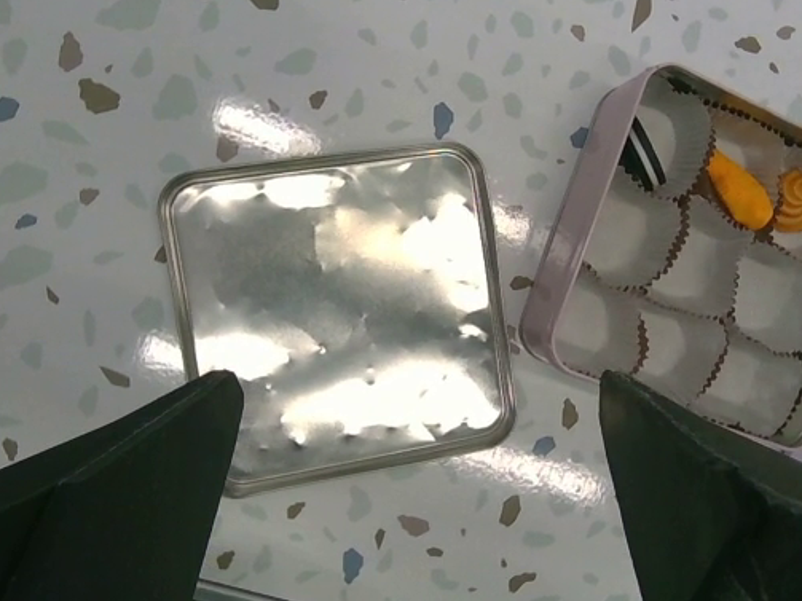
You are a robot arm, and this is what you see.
which one's actually smaller, the tray near [337, 276] or the orange cookie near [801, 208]?
1: the orange cookie
2: the tray
1
In which horizontal direction must the orange cookie be translated to be centred in the frame?
1: left
2: right
1
The tray near [337, 276]: which way does the orange cookie have to move to get there, right or left?
1: right
2: left
2
